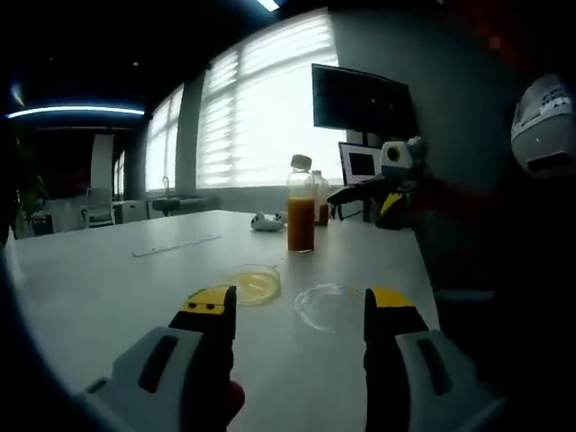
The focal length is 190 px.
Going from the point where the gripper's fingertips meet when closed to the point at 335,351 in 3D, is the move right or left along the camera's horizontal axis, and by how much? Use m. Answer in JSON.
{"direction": "right", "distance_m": 0.042}

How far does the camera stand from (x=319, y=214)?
740mm

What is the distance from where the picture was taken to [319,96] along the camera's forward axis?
0.82m

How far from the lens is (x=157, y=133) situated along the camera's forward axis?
2799 mm

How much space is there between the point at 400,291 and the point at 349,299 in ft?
0.27

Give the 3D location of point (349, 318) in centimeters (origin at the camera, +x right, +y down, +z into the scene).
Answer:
(6.6, 13.3, 20.0)

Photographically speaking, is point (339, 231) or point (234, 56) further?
point (234, 56)

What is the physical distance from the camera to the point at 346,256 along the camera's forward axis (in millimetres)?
415

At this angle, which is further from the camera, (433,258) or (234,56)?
(234,56)

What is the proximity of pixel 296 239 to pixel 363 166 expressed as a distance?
0.70 meters

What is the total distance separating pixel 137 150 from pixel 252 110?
412.1 centimetres

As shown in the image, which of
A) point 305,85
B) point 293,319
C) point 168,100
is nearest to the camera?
point 293,319

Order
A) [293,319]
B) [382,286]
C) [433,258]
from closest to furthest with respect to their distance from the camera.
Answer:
[293,319] < [382,286] < [433,258]

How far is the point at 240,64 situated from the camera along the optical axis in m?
1.69

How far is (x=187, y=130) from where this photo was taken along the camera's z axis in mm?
2161

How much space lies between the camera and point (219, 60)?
1.87 m

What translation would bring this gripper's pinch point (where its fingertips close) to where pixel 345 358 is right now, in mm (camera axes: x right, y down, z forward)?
(50, 91, 11)

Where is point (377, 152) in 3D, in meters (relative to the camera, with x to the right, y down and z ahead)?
(0.495, -0.341, 1.047)

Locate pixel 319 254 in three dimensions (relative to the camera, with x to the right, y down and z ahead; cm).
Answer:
(5.7, 10.6, 43.8)

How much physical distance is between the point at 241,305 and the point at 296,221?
25.0 centimetres

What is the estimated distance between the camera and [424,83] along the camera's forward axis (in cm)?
88.5

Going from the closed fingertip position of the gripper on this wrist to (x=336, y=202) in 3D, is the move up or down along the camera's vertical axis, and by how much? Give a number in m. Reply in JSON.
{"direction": "up", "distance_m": 0.063}

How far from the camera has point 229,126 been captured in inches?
70.03

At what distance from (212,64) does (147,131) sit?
2.56m

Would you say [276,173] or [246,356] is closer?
[246,356]

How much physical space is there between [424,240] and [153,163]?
13.761 ft

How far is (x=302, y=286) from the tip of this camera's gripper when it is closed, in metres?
0.18
